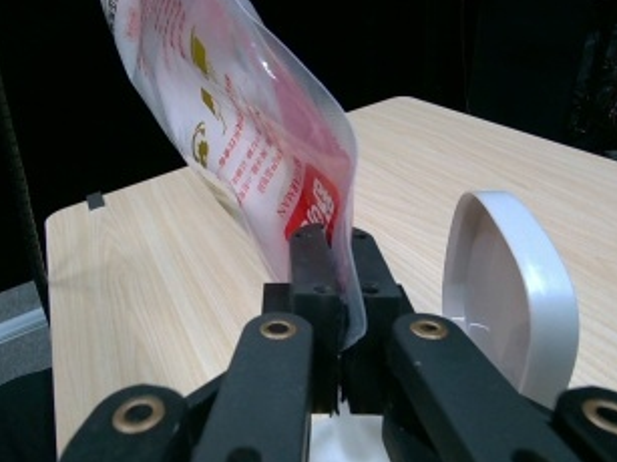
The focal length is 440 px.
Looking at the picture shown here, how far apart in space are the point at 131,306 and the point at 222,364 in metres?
0.122

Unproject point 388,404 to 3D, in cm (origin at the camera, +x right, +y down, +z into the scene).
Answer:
(1.4, 3.1, 7.8)

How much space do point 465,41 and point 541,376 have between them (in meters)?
1.601

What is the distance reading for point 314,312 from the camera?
8.2cm

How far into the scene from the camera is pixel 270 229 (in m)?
0.153

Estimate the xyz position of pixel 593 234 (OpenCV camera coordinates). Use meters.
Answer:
(0.255, 0.003, 0.401)

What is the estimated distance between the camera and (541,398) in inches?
4.53

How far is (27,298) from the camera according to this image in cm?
138.7

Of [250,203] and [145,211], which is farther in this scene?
[145,211]

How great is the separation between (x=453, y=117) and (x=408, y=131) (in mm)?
78

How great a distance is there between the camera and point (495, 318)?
16.4 centimetres

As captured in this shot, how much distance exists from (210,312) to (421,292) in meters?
0.179

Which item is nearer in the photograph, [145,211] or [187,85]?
[187,85]

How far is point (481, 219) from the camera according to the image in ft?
0.542

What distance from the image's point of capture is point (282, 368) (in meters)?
0.062

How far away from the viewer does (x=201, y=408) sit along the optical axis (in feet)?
0.211

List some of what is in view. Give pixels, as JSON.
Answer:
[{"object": "lid", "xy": [507, 284]}]

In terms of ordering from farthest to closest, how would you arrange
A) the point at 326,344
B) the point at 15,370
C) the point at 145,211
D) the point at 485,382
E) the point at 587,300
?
the point at 15,370 > the point at 145,211 > the point at 587,300 > the point at 326,344 > the point at 485,382
